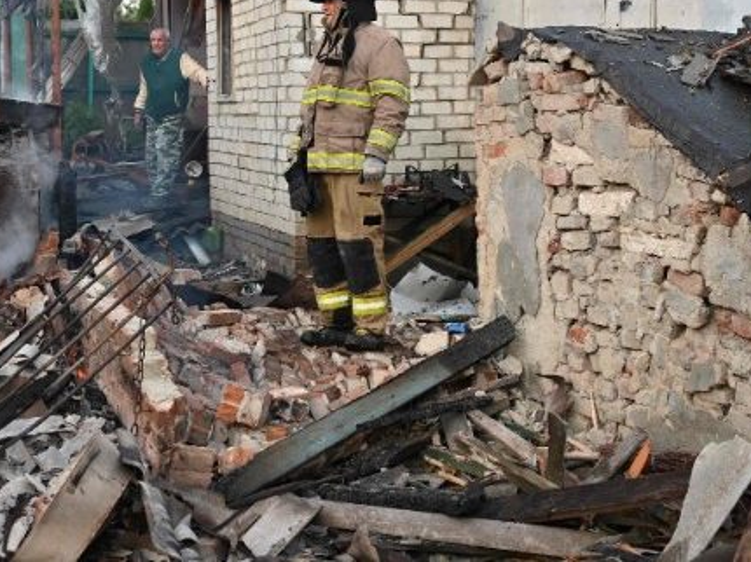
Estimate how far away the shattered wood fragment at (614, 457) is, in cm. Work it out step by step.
Edges: (592, 483), (644, 432)
Real span ≈ 27.3 cm
Span in the image = sqrt((644 - 592)^2 + (483 - 432)^2) = 73 px
Focal length ≈ 1070 px
Distance from the camera = focal length * real span / span in the image = 1070 * 27.3 / 73 = 400.2 cm
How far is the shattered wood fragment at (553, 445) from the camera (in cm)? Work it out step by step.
Edges: (558, 414), (554, 483)
Real span ≈ 26.2 cm
Span in the image = sqrt((558 - 554)^2 + (483 - 414)^2) = 69 px
Distance from the camera = focal length * real span / span in the image = 1070 * 26.2 / 69 = 406.3 cm
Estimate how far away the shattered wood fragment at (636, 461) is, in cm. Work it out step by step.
Edges: (649, 440), (628, 478)
Real span ≈ 16.0 cm
Span in the image = sqrt((649 - 628)^2 + (478 - 440)^2) = 43 px
Distance from the camera = focal length * real span / span in the image = 1070 * 16.0 / 43 = 398.1 cm
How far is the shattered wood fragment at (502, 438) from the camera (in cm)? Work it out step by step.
Edges: (469, 412), (537, 460)
Real span ≈ 35.8 cm
Span in the image = sqrt((537 - 469)^2 + (460 - 412)^2) = 83 px
Distance from the camera = focal length * real span / span in the image = 1070 * 35.8 / 83 = 461.5 cm
